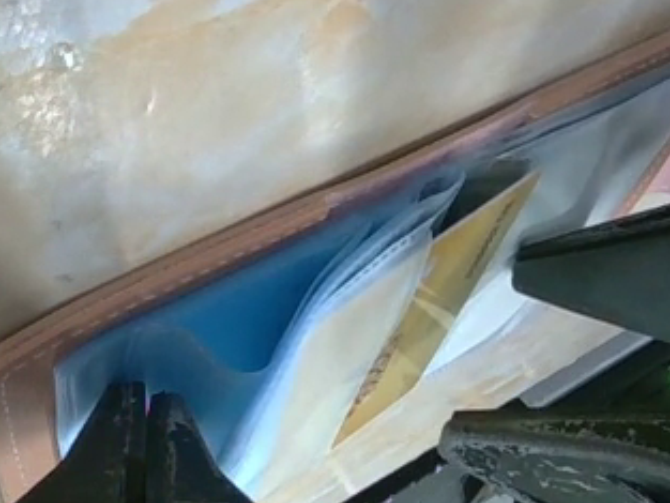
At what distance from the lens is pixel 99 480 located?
97 millimetres

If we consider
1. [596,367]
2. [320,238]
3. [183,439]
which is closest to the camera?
[183,439]

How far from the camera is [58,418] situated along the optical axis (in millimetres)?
134

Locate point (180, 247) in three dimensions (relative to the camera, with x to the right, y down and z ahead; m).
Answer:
(-0.022, -0.001, 0.130)

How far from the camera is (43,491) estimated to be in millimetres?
93

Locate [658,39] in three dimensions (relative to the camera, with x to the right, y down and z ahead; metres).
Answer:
(0.055, -0.037, 0.178)

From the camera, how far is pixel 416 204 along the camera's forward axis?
0.155 metres

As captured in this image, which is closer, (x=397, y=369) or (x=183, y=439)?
(x=183, y=439)

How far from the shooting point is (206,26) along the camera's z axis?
0.099 m

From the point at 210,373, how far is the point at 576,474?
0.069m

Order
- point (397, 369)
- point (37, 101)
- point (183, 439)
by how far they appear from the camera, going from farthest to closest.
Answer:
point (397, 369)
point (183, 439)
point (37, 101)

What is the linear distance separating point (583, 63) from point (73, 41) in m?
0.104

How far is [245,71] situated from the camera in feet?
0.359

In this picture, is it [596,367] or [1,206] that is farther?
[596,367]

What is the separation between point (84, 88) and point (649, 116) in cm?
13.0

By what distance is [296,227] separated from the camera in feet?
0.462

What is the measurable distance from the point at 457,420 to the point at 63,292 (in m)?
0.092

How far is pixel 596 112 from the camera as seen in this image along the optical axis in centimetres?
17.6

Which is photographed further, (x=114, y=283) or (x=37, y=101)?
(x=114, y=283)

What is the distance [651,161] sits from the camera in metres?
0.216

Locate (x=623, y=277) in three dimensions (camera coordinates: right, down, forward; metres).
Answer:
(0.056, 0.005, 0.200)

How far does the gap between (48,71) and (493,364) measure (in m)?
0.235
